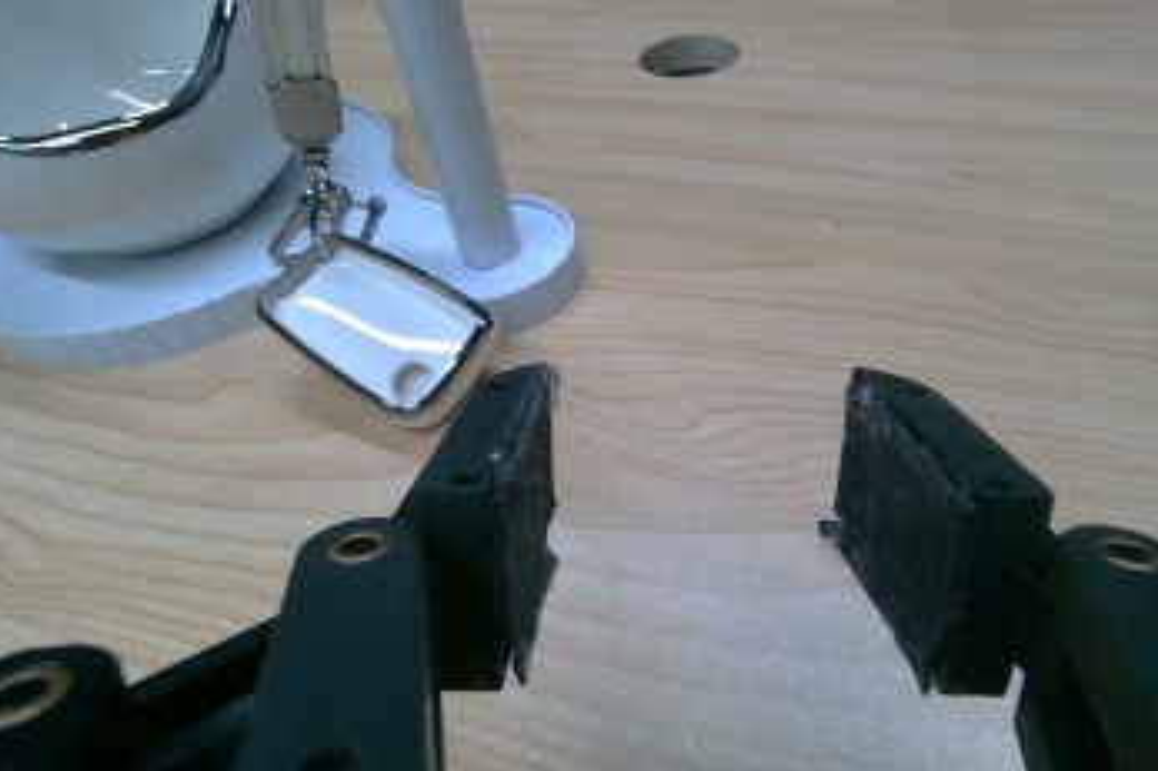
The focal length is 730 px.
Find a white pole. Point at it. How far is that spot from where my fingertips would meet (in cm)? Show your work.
Where the fingertips would meet: at (696, 442), depth ≈ 11.2 cm
White pole: at (442, 91), depth ≈ 19.3 cm
Ahead = object depth - fingertip depth = 19.3 - 11.2 = 8.1 cm
Right of the fingertips ≈ -6.2 cm
Down from the fingertips ≈ -8.9 cm
Total distance = √(ahead² + right² + down²) = √(8.1² + (-6.2)² + (-8.9)²) = 13.5 cm
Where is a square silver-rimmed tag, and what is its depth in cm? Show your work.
Location: (382, 325)
Opposite edges: (341, 375), (420, 268)
Apparent size = √((420 - 341)² + (375 - 268)²) = 133 px
Actual size ≈ 3.8 cm
Distance = focal length × actual size / apparent size = 730 × 3.8 / 133 = 20.9 cm
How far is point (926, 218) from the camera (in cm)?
25.2
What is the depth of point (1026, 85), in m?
0.31
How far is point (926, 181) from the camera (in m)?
0.27
